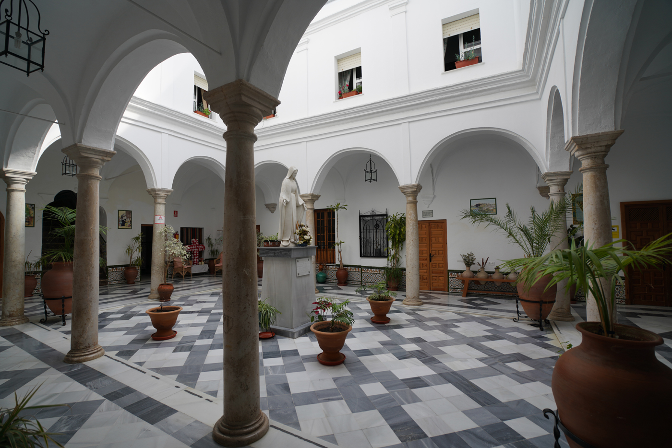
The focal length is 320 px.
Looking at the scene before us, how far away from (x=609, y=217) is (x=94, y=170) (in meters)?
6.89

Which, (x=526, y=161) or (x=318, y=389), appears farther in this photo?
(x=526, y=161)

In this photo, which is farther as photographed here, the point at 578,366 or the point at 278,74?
the point at 278,74

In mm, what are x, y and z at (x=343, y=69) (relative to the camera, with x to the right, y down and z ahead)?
(229, -4755, 9852)

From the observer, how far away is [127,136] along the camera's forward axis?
8.12 m

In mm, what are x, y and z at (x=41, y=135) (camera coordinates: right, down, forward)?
(-5801, -1732, 6309)

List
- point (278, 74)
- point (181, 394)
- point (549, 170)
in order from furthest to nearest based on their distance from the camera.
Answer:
point (549, 170) → point (181, 394) → point (278, 74)

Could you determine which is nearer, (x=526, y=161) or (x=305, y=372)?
(x=305, y=372)

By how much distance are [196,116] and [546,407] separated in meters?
10.4

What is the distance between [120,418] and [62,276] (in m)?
4.75

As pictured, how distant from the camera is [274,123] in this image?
34.9 feet

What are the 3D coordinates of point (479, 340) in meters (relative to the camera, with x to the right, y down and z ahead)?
(2.34, 1.91, 5.24)

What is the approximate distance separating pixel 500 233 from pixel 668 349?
481 centimetres

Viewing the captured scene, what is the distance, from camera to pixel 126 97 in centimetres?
452

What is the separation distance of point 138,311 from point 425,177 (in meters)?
8.65

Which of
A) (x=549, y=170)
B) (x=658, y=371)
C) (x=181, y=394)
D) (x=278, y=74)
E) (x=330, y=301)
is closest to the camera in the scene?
(x=658, y=371)

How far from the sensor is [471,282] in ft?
30.9

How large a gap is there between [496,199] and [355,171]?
15.5ft

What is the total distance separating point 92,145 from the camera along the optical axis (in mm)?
4465

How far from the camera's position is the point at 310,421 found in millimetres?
2959

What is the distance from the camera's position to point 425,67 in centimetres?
830

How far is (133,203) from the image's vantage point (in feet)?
40.2

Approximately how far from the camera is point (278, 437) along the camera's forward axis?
2.64 meters
